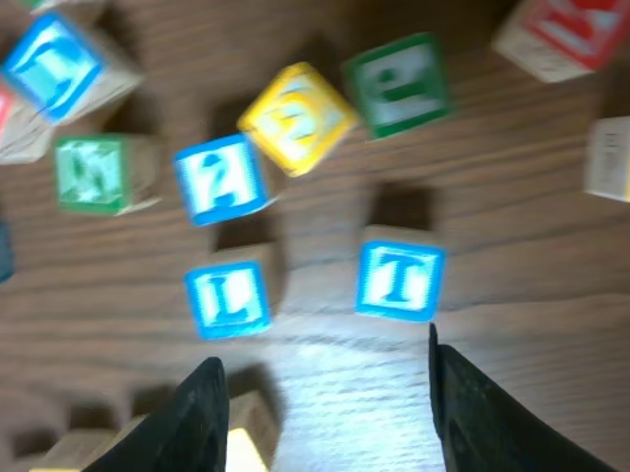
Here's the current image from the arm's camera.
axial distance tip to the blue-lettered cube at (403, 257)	7.1 cm
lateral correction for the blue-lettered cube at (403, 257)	right 3.2 cm
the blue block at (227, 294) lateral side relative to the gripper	left
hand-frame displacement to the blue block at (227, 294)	left 3.7 cm, down 2.3 cm, forward 7.5 cm
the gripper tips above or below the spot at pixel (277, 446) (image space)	above
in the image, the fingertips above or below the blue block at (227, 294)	below
